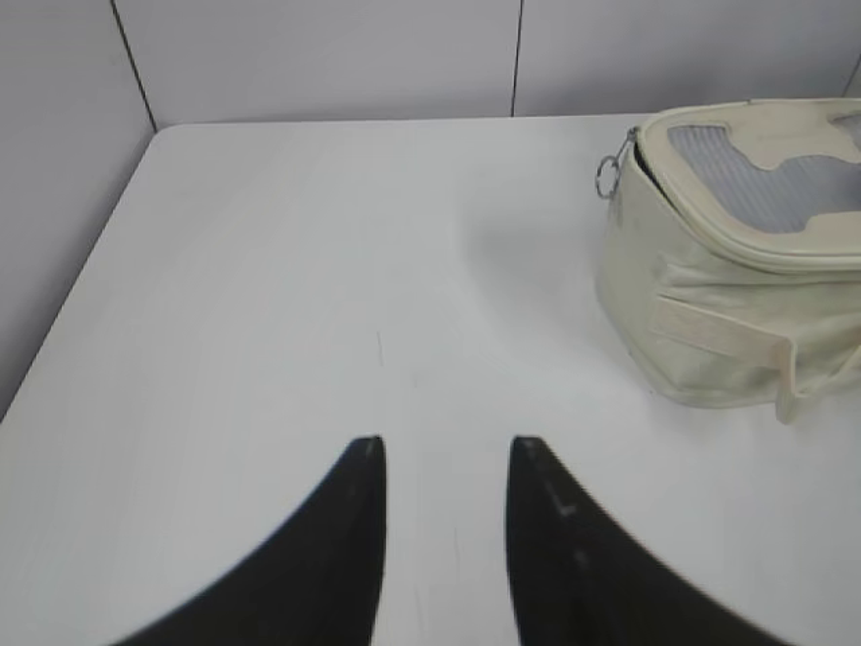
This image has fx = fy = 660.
the bag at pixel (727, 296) left-right relation to gripper: Right
remaining stroke from the fingertips to the bag: 11 inches
